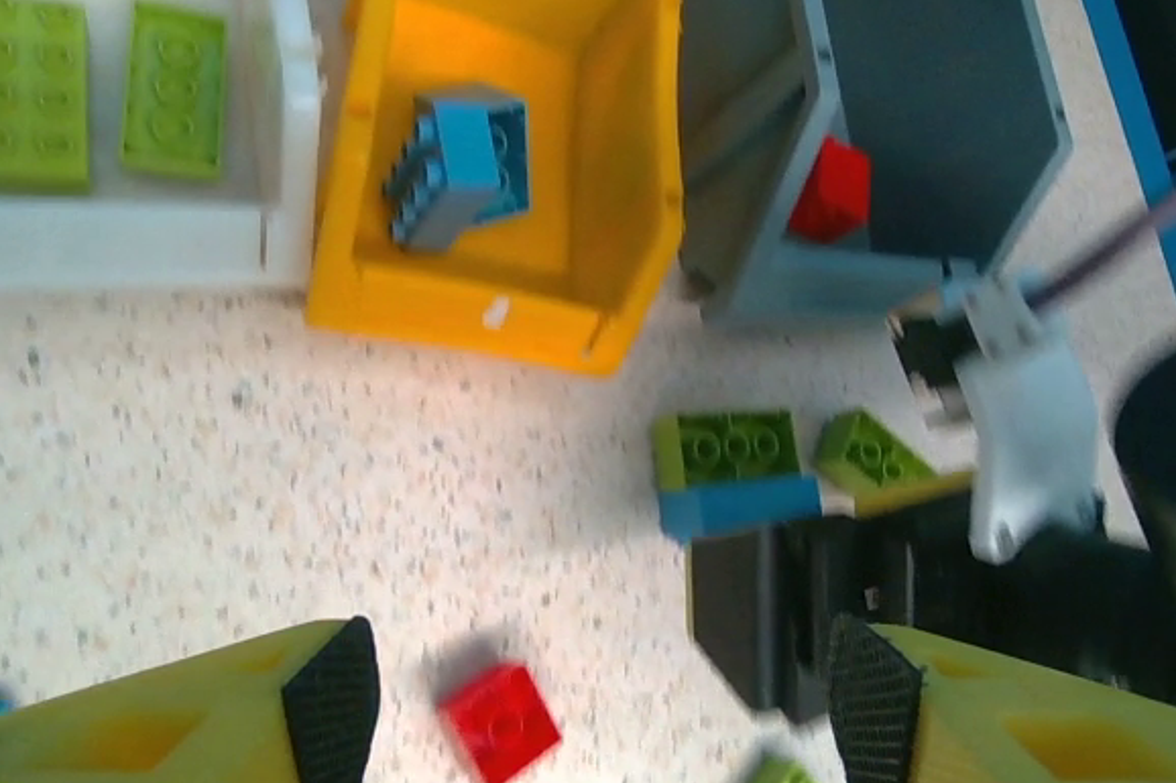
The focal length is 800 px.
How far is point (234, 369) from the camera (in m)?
0.281
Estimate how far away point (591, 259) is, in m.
0.331
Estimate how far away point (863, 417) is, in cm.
38.5
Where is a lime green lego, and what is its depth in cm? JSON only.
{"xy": [180, 47], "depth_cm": 28.4}
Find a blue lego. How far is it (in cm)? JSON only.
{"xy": [700, 511], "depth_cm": 31.8}
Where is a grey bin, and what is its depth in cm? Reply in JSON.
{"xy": [863, 17], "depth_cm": 44.8}
